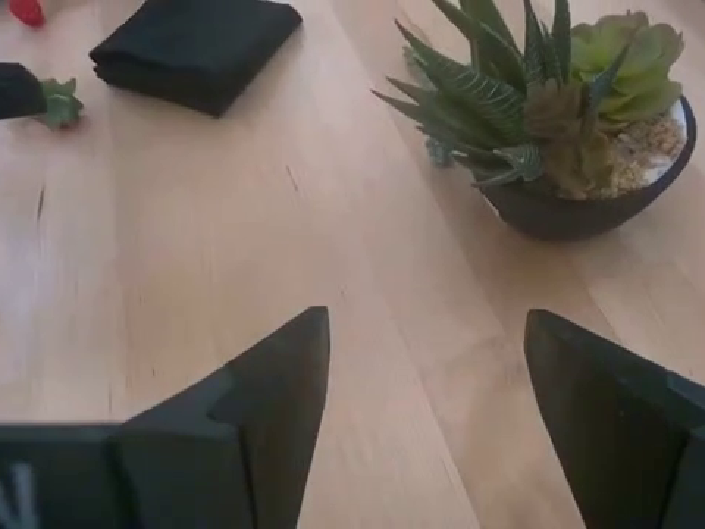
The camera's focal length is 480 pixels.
Estimate how far from the lens the spot at pixel x=411, y=293 is. I need it in inches. Answer in a sentence. I'd say 9.6 inches.
Tell me how far it is between the spot at pixel x=591, y=348 and the spot at pixel x=366, y=324. I need it in inches. Tell me briefly. Just about 6.3 inches.
ok so the spot at pixel x=366, y=324 and the spot at pixel x=591, y=348, which one is further away from the camera in this shot
Tell me briefly. Farther: the spot at pixel x=366, y=324
Is the spot at pixel x=125, y=381 farther from the camera than the spot at pixel x=322, y=137? Reply YES or NO. NO
How far does the spot at pixel x=598, y=250 lie from the point of view of this shot? I need it in inches. Tell me briefly. Somewhere near 9.3 inches.
How far away does the spot at pixel x=460, y=215 sit from the point where this was shot? I need it in inches. Answer in a sentence. Its depth is about 10.3 inches.
